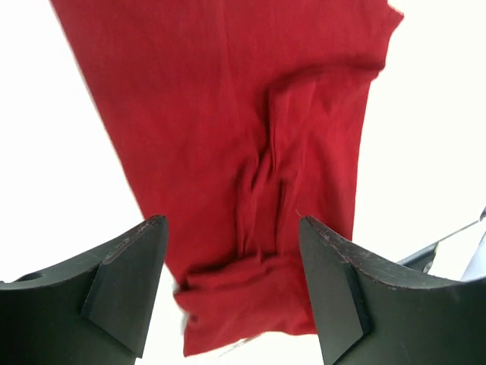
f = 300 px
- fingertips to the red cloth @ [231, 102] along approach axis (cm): 11.9
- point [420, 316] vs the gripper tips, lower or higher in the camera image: lower
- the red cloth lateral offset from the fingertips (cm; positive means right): -0.4
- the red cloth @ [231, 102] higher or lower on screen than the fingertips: higher
